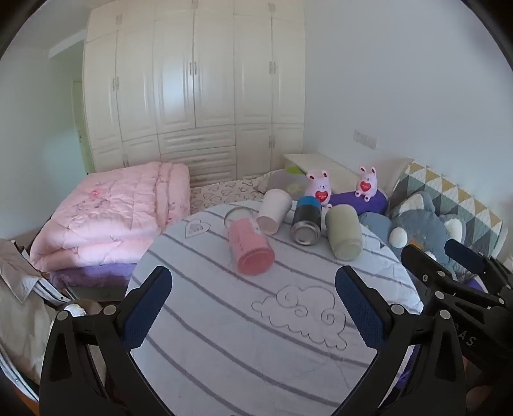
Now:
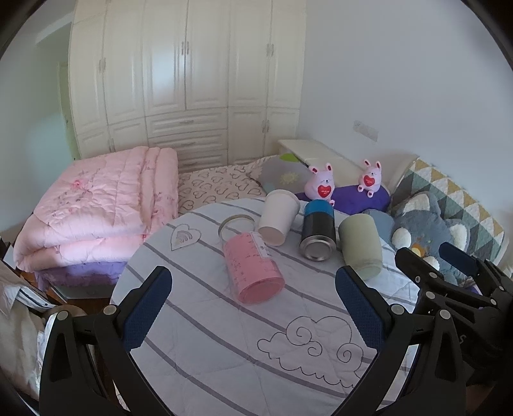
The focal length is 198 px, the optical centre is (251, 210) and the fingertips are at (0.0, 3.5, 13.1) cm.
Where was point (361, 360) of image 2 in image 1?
[344, 324]
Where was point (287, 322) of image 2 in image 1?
[277, 289]
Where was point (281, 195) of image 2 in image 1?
[275, 192]
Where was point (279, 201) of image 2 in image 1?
[273, 197]
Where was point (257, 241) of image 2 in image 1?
[253, 224]
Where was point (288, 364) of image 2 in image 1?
[277, 322]
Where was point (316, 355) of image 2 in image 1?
[302, 316]
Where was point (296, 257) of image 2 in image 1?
[288, 242]
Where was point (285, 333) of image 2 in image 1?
[276, 297]
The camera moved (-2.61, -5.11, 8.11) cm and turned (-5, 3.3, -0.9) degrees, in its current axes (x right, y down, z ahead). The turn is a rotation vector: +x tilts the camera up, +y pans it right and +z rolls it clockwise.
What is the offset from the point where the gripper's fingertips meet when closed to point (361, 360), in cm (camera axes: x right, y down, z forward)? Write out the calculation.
Same point in image 1: (344, 324)
Lens distortion: too large to triangulate
Estimated depth ~ 17.9 cm
Right of the camera ~ 14.9 cm
Down from the camera ~ 20.4 cm
From the fingertips = (right, down, depth) - fingertips = (14.9, 20.4, 17.9) - (0.0, 3.5, 13.1) = (14.9, 16.9, 4.8) cm
Between the fingers? no
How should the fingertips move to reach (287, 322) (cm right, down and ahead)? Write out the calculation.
Same point in image 1: (277, 289)
Lens distortion: too large to triangulate
Estimated depth ~ 23.9 cm
Right of the camera ~ 4.9 cm
Down from the camera ~ 15.4 cm
From the fingertips = (right, down, depth) - fingertips = (4.9, 15.4, 23.9) - (0.0, 3.5, 13.1) = (4.9, 11.9, 10.8) cm
Between the fingers? no
